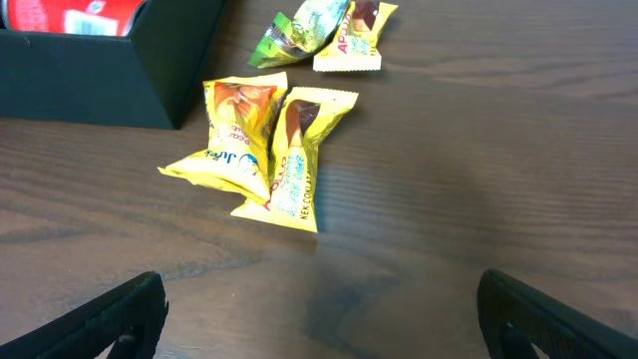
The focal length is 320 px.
From the lens, point x=289, y=197 is about 19 cm away.
From point x=289, y=197 to point x=450, y=99 it is 17 cm.
Point x=289, y=140 is at a depth of 21 cm.
The 3D distance between point x=366, y=97 and point x=343, y=38 comes to 5 cm.
The additional distance from the camera to point x=450, y=99, beyond point x=68, y=16, is 8 cm.
The estimated depth of point x=343, y=38 from the camera is 26 cm.
The range from the camera to point x=463, y=243 is 20 cm.
